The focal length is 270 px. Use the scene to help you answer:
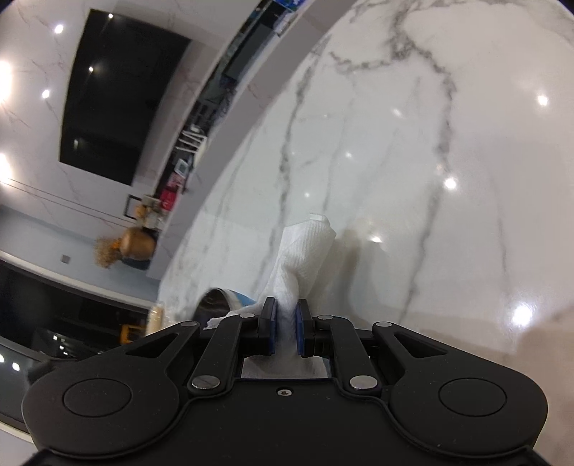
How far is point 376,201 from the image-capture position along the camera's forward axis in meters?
0.185

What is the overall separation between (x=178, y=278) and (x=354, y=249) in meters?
0.565

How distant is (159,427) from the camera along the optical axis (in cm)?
3.8

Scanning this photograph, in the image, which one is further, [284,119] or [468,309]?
[284,119]

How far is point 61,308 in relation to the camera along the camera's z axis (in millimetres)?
2063

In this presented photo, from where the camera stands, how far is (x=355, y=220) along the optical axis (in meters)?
0.197

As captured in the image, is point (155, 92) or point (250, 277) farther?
point (155, 92)

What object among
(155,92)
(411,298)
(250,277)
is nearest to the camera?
(411,298)

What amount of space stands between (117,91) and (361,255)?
68.22 inches

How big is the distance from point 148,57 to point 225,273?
144.9 cm

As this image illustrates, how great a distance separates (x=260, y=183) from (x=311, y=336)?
0.987ft

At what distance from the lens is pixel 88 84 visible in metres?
1.089

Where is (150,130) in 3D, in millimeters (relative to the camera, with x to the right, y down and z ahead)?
(-879, -721, 1474)

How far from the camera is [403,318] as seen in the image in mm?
140

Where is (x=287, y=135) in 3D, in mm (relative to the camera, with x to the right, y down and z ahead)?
(2, -144, 344)

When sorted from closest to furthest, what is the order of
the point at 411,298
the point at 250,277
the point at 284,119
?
the point at 411,298, the point at 250,277, the point at 284,119

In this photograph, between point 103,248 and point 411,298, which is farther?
point 103,248

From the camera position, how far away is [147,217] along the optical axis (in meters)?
2.085

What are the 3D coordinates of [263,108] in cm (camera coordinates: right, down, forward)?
(-12.0, -71.8, 131.6)

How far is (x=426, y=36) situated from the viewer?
16.9 centimetres

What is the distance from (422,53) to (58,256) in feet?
10.070

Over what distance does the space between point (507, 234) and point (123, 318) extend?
3206 mm

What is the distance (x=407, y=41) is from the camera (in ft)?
0.624
